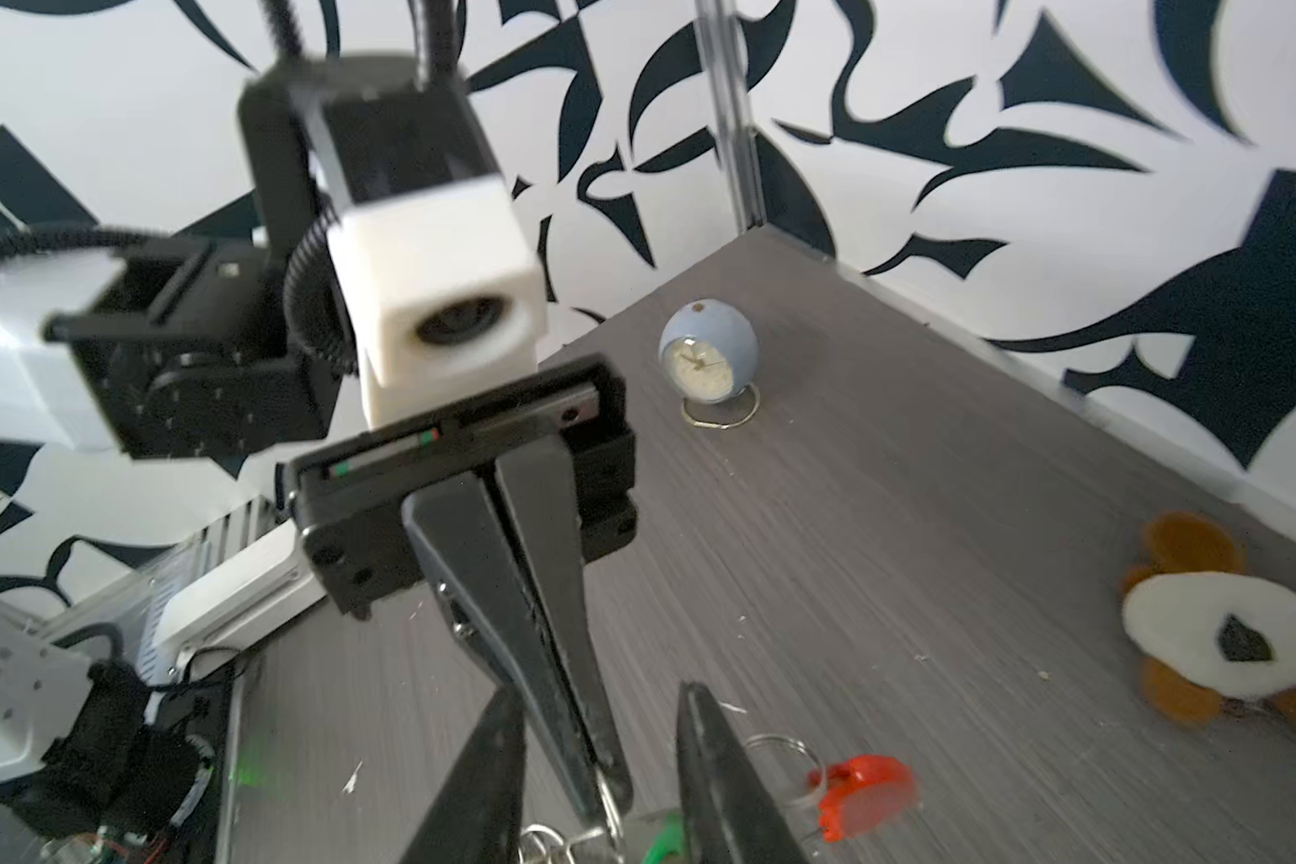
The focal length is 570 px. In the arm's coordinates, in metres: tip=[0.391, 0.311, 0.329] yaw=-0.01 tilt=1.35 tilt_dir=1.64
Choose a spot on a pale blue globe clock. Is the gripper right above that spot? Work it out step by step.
Pale blue globe clock: pixel (709, 356)
Spot straight below the gripper: below the image
Offset right in the image: about 0.023 m
Offset up in the image: about 0.356 m
Image right, in the arm's axes = (cos(yaw), sin(yaw)) = (cos(-0.01), sin(-0.01)) = (1.000, -0.010)
Image up, in the arm's axes = (-sin(yaw), cos(yaw)) = (0.010, 1.000)
Move = offset right * image right + offset up * image up = 0.023 * (1.000, -0.010) + 0.356 * (0.010, 1.000) = (0.027, 0.356) m
Goal = tip + move = (0.391, 0.311) + (0.027, 0.356) = (0.418, 0.667) m
Distance to move = sqrt(0.027^2 + 0.356^2) = 0.357 m
Lined up (within 0.02 m)? 0.357 >= 0.02, so no
